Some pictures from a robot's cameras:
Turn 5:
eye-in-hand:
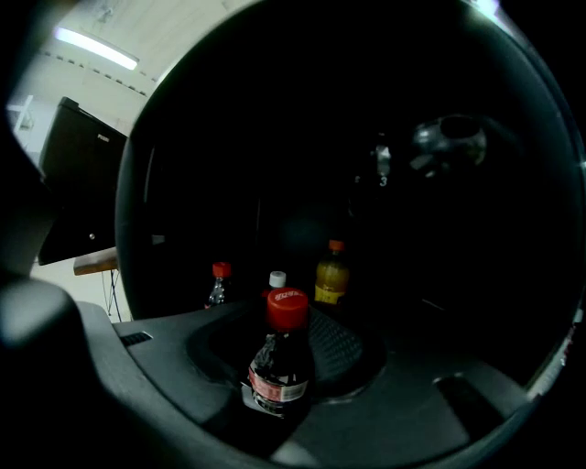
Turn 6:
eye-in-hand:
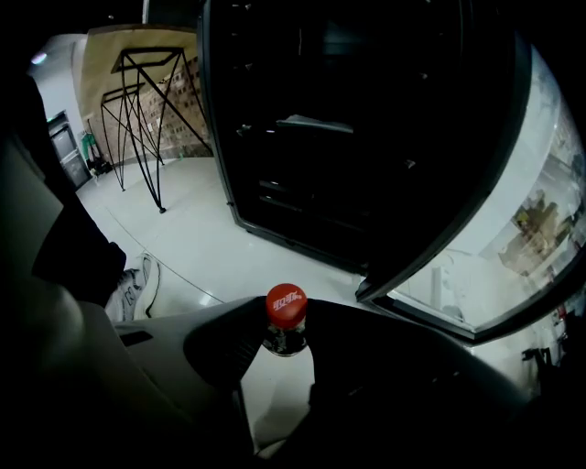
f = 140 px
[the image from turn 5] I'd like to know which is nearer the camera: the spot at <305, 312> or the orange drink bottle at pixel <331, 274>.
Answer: spot at <305, 312>
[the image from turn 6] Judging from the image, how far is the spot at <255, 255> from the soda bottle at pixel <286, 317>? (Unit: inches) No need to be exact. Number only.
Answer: 11
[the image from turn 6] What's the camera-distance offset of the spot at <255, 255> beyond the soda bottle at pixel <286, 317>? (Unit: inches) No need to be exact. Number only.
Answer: 11
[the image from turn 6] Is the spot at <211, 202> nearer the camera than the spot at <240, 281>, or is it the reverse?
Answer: spot at <240, 281>
